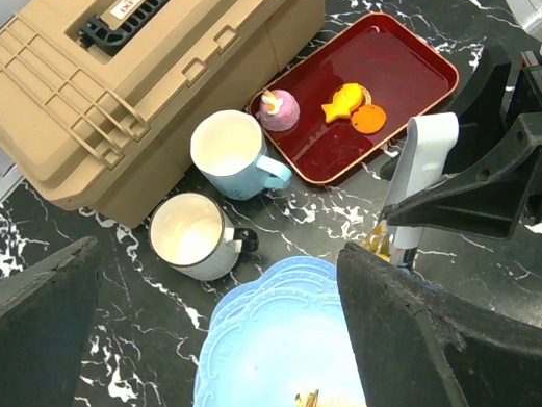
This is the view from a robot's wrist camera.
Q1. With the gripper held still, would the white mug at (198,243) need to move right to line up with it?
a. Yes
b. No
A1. a

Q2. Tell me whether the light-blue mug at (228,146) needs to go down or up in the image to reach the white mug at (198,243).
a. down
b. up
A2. a

